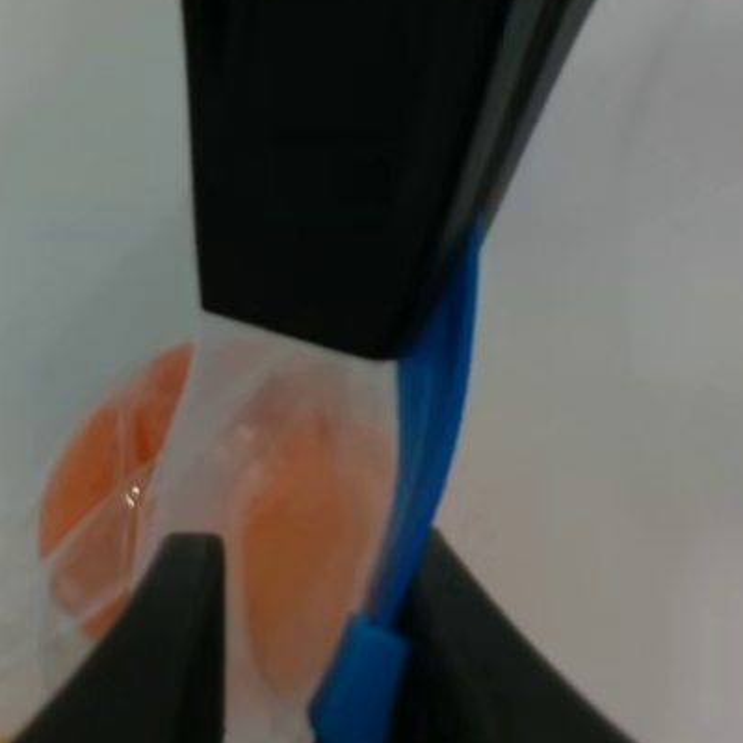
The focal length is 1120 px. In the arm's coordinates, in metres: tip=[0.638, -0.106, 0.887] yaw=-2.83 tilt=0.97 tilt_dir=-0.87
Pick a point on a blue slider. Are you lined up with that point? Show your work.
Blue slider: at (357, 678)
Where the gripper would land if lowered vertically: (558, 723)
Error right in the picture ≈ 0.011 m, ignoring height (the point only appears left of the landing spot because of the viewpoint)
Error up in the picture ≈ -0.010 m, ignoring height (the point only appears above the landing spot because of the viewpoint)
Picture right, in the arm's axes = (cos(yaw), sin(yaw)) = (cos(-2.83), sin(-2.83)) = (-0.952, -0.307)
Picture up, in the arm's axes = (-sin(yaw), cos(yaw)) = (0.307, -0.952)
Move = error right × picture right + error up × picture up = 0.011 × (-0.952, -0.307) + (-0.010) × (0.307, -0.952) = (-0.014, 0.006) m
Target = tip + move = (0.638, -0.106) + (-0.014, 0.006) = (0.624, -0.100) m
Length of the move = √((-0.014)² + 0.006²) = 0.015 m
Lined up (within 0.02 m)? 0.015 < 0.02, so yes
